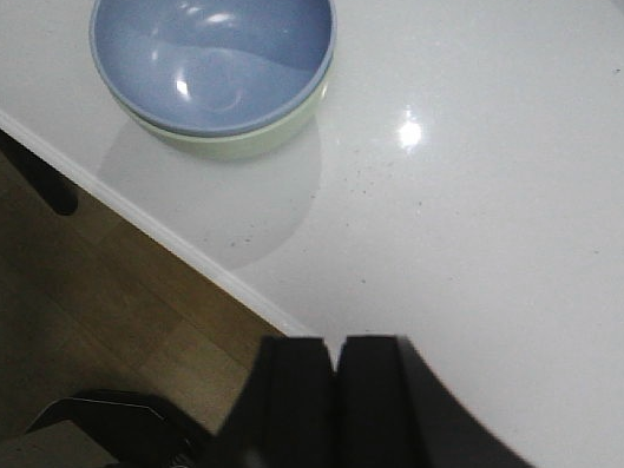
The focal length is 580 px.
Input: Find the distance between the blue bowl near (x=211, y=37) and the camera. In inches, please.
Output: 14.8 in.
Input: What's the straight distance from the green bowl near (x=245, y=136) over to the blue bowl near (x=211, y=37) in inches?
Output: 4.3 in.
Input: Tell me the distance from the viewpoint to the green bowl near (x=245, y=136). In inches, please.
Output: 12.0 in.
Input: closest to cam between pixel (x=268, y=30) and pixel (x=215, y=412)?
Output: Pixel (x=268, y=30).
Input: Compute the depth of pixel (x=597, y=409) in camera coordinates. In inches, please.
Output: 11.9 in.
Input: Depth-wise, which is further back, pixel (x=327, y=435) or pixel (x=381, y=58)?
Output: Pixel (x=381, y=58).
